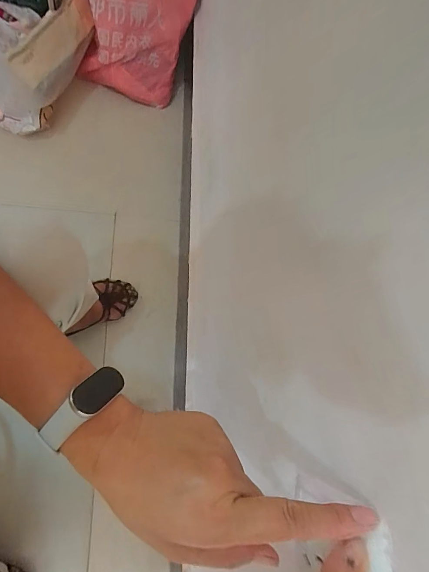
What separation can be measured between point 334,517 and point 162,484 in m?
0.091

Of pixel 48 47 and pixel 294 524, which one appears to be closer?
pixel 294 524

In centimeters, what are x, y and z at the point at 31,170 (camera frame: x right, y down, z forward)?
(-48.2, -29.7, 82.0)

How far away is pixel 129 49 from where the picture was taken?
79.4 centimetres

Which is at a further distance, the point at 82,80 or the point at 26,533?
the point at 82,80

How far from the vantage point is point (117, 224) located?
2.578 feet

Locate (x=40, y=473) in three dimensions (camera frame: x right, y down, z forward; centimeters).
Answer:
(-35.5, 37.6, 59.9)

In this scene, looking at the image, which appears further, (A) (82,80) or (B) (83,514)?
(A) (82,80)

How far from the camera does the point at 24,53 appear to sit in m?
0.641

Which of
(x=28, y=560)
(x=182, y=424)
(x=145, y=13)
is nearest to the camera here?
(x=182, y=424)

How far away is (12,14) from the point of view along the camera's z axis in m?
0.665

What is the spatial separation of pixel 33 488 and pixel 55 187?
72.5cm

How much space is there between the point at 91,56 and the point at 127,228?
15.17 inches

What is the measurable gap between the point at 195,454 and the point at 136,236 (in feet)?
2.174

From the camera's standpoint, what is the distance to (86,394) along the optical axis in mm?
193

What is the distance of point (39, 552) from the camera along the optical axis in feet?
1.842

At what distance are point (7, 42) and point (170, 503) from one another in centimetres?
86.8

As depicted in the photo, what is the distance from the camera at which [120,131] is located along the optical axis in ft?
2.810

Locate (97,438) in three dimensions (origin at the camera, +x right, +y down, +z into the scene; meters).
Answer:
(-0.075, 0.095, 0.194)

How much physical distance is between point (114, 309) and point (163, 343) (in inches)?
5.25

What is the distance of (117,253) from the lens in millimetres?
753

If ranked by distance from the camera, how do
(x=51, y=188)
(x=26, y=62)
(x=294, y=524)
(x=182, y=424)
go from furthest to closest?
(x=51, y=188) → (x=26, y=62) → (x=182, y=424) → (x=294, y=524)

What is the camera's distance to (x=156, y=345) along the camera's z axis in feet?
2.357
